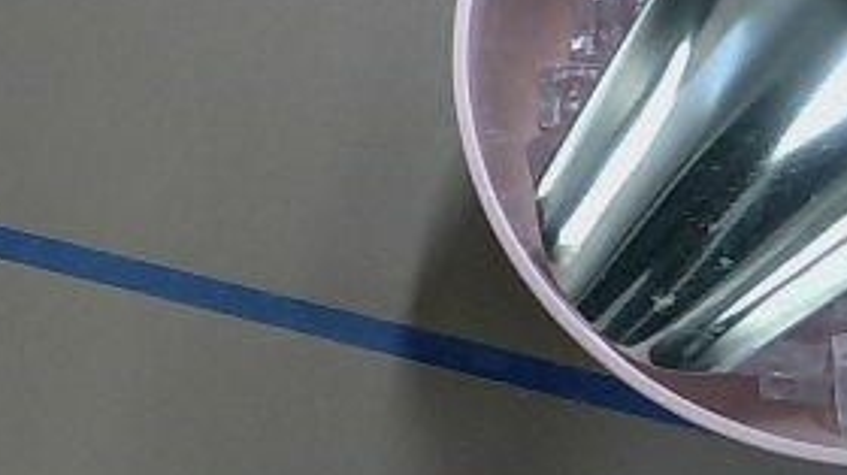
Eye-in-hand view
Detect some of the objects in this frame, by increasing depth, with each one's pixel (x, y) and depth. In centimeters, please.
- clear ice cube: [784, 370]; 36.9 cm
- clear ice cube: [564, 92]; 39.6 cm

